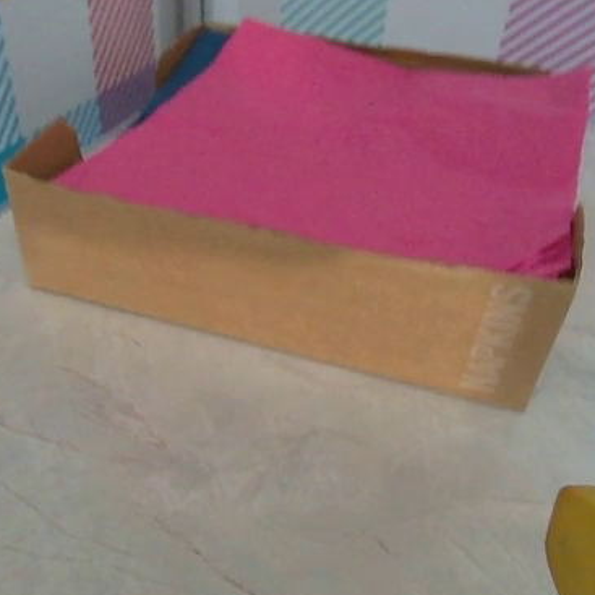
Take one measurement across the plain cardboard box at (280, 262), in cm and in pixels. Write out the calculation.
True size: about 20.1 cm
Edge pixels: (13, 217), (566, 312)
Size in the image = sqrt((566 - 13)^2 + (312 - 217)^2) = 561 px
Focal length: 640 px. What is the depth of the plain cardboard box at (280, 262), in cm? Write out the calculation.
Depth = focal length * true size / size in the image = 640 * 20.1 / 561 = 22.9 cm
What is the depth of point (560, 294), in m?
0.194
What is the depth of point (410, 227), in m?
0.245
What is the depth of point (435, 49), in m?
0.489
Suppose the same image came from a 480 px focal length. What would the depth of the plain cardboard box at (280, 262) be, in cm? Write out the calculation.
Depth = focal length * true size / size in the image = 480 * 20.1 / 561 = 17.2 cm
